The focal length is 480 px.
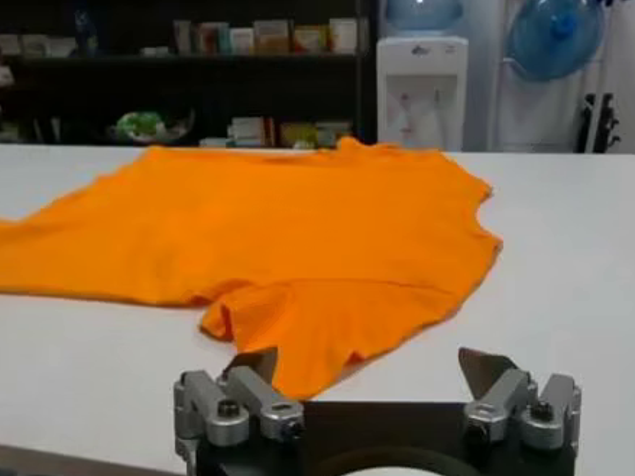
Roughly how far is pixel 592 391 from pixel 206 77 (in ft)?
7.039

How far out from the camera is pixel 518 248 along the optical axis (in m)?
0.452

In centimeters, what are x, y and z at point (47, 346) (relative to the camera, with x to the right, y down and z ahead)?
(-20.6, 8.3, 37.1)

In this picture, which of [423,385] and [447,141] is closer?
[423,385]

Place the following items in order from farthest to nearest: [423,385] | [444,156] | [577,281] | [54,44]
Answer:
[54,44], [444,156], [577,281], [423,385]

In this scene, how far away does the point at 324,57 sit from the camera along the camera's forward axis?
1.716 meters

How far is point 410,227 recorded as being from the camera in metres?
0.498

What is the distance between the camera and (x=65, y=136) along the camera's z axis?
7.431ft

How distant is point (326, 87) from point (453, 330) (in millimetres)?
1834

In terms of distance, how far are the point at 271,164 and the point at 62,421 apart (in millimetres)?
472

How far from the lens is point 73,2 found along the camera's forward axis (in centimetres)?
219.1

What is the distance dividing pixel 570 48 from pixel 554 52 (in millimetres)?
45

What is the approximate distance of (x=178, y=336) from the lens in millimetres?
368

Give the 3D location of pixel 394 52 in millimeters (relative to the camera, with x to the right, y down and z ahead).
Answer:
(254, -606, 1562)

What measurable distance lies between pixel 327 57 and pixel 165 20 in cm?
86.0

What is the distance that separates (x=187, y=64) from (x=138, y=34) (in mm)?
267

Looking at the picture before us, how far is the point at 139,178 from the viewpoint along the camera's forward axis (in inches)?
27.32

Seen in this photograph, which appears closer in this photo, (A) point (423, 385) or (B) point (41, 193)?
(A) point (423, 385)

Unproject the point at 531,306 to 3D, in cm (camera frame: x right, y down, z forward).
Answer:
(17.1, 5.4, 36.7)

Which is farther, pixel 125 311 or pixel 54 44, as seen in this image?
pixel 54 44

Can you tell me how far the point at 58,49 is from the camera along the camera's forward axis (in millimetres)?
2168

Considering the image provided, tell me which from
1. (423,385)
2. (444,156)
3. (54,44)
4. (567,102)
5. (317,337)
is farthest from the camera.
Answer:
(54,44)

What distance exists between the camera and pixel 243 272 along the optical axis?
43.8cm
